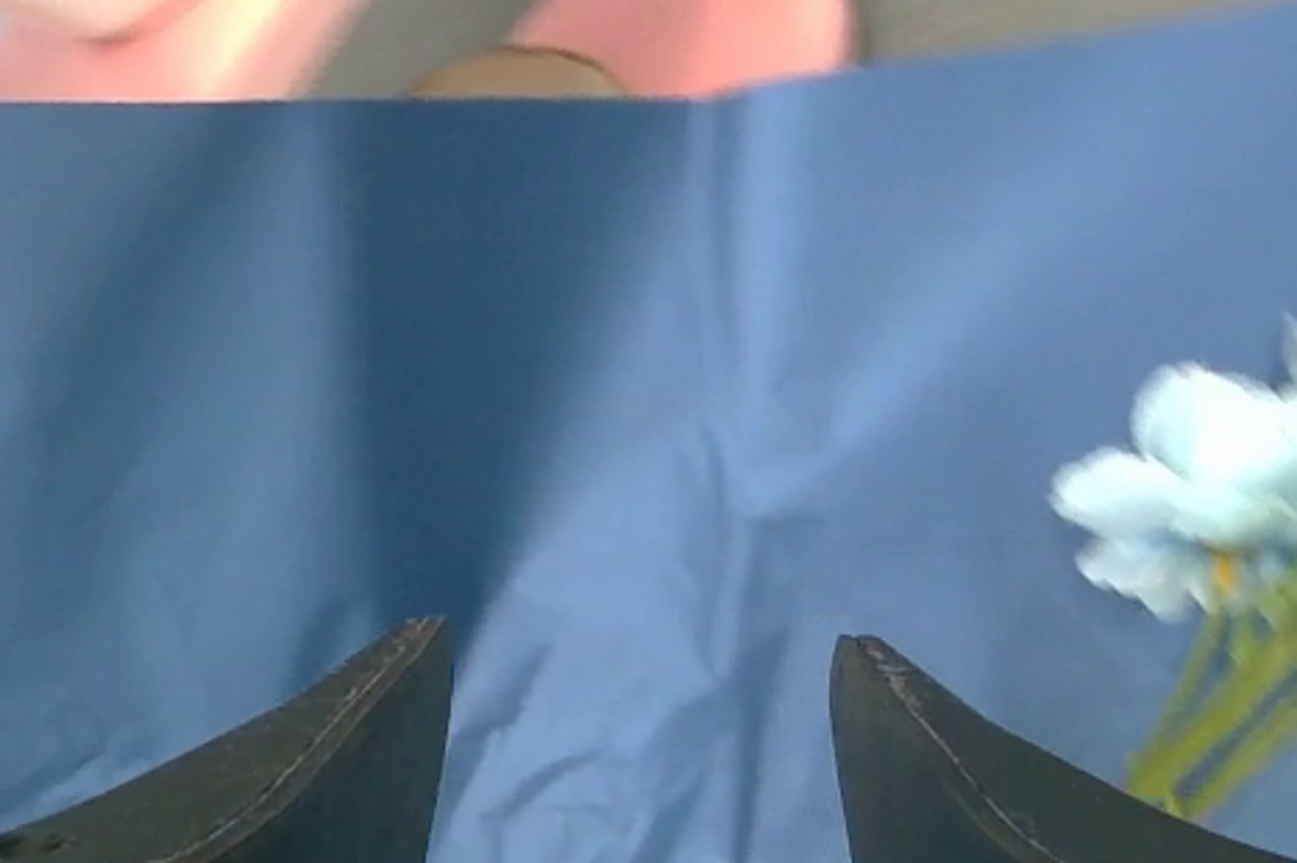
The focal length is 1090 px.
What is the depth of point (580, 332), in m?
0.348
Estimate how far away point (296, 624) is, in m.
0.320
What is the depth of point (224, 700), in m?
0.319
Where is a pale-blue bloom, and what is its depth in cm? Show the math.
Pixel: (1242, 471)
Edges: (1134, 417), (1276, 555)
Size in the image = √((1276 − 1134)² + (555 − 417)²) = 198 px
Real size ≈ 4.5 cm
Depth = focal length × real size ÷ size in the image = 1090 × 4.5 ÷ 198 = 24.8 cm
